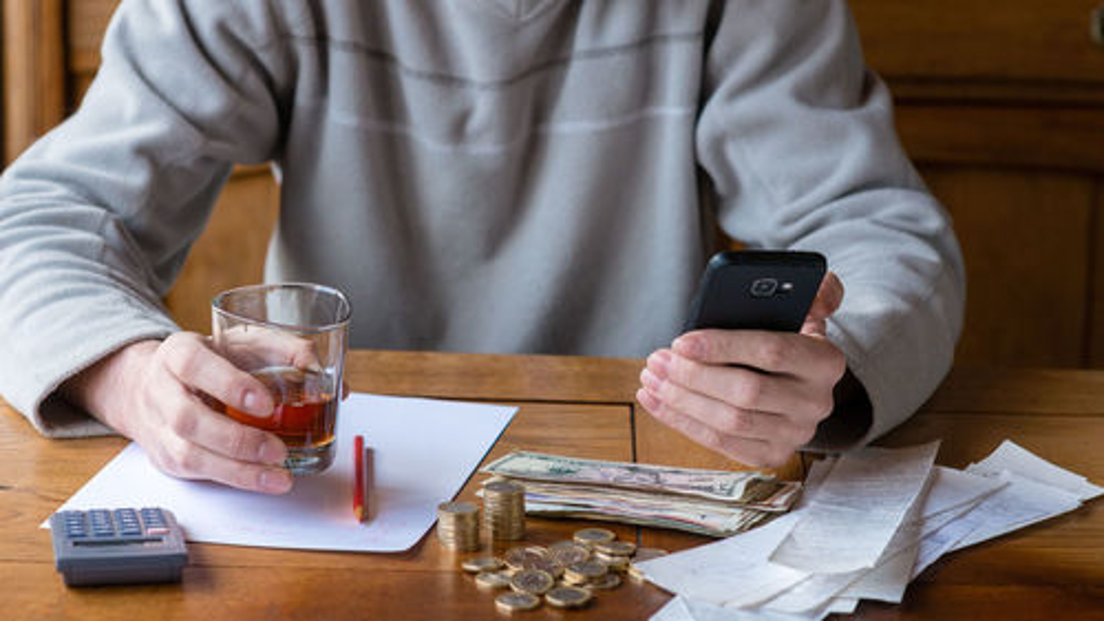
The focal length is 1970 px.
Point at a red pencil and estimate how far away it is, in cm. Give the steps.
Position in the image: (358, 480)
Edges: (358, 436), (361, 520)
Span in the image = √((361 - 358)² + (520 - 436)²) = 84 px
Actual span ≈ 4.3 cm
Distance = focal length · actual span / span in the image = 1970 · 4.3 / 84 = 100.8 cm
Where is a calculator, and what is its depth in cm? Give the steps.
Position in the image: (118, 546)
Edges: (54, 544), (186, 549)
Span in the image = √((186 - 54)² + (549 - 544)²) = 132 px
Actual span ≈ 6.2 cm
Distance = focal length · actual span / span in the image = 1970 · 6.2 / 132 = 92.5 cm
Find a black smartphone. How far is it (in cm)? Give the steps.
Position in the image: (758, 290)
Edges: (692, 306), (826, 268)
Span in the image = √((826 - 692)² + (306 - 268)²) = 139 px
Actual span ≈ 7.1 cm
Distance = focal length · actual span / span in the image = 1970 · 7.1 / 139 = 100.6 cm
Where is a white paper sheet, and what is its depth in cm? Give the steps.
Position in the image: (327, 500)
Edges: (67, 504), (500, 434)
Span in the image = √((500 - 67)² + (504 - 434)²) = 439 px
Actual span ≈ 22.9 cm
Distance = focal length · actual span / span in the image = 1970 · 22.9 / 439 = 102.8 cm
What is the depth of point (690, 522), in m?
0.987
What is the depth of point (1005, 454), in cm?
111.7
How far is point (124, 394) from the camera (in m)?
1.072
